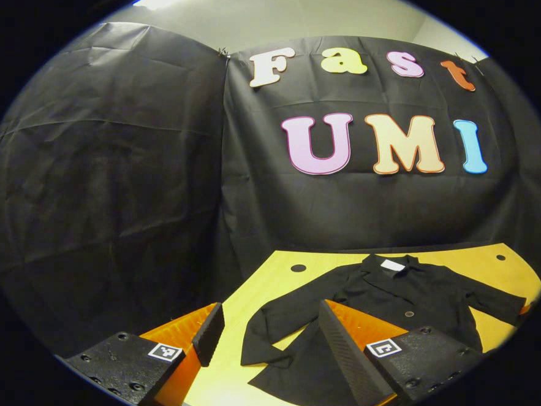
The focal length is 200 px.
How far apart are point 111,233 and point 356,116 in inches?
38.80

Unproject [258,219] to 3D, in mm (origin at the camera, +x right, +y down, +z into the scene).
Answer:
(-58, 88, 916)

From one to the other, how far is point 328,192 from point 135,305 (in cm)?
83.5

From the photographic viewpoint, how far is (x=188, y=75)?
0.64 m

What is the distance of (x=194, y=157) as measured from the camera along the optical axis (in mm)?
722

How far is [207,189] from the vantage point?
0.79 meters

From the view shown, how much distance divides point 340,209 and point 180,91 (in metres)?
0.88

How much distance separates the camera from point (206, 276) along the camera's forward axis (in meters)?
0.73

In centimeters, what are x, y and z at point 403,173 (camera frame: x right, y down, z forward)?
(52.0, -13.5, 62.3)

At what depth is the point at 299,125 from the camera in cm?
76.9

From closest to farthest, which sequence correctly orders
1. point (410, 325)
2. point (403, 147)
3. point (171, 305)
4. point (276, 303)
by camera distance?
1. point (410, 325)
2. point (276, 303)
3. point (171, 305)
4. point (403, 147)

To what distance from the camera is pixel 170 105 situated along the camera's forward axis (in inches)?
23.16

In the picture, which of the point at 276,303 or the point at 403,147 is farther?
the point at 403,147

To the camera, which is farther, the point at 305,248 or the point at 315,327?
the point at 305,248

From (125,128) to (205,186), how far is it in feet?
1.41

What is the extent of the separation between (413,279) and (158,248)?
30.05 inches

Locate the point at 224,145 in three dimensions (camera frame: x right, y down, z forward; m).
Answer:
(-0.224, -0.321, 0.896)

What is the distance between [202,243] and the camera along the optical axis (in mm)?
740

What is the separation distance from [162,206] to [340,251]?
712 mm

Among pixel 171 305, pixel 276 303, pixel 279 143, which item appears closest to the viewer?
pixel 276 303

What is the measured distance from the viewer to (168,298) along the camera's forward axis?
53.1 centimetres

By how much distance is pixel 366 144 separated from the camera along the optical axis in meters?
0.67

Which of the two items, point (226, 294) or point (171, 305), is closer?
point (171, 305)
